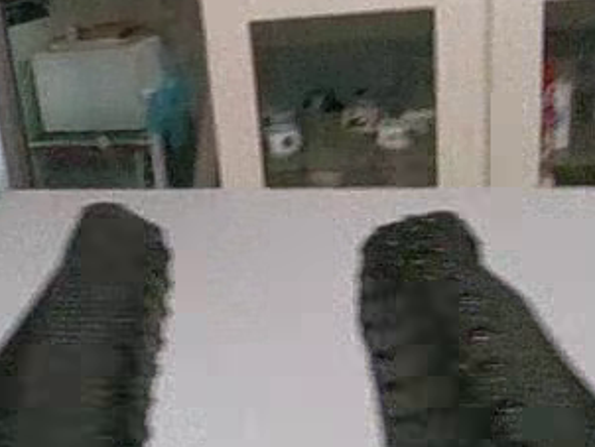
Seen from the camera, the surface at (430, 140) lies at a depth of 43.1 inches.
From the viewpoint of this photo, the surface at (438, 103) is 40.6 inches away.
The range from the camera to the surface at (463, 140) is 41.1 inches.
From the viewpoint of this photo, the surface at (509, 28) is 38.4 inches away.
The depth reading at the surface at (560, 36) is 39.7 inches.
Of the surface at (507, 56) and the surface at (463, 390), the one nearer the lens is the surface at (463, 390).
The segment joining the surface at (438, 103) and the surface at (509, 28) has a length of 4.9 inches.
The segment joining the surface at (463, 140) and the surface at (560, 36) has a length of 6.7 inches.
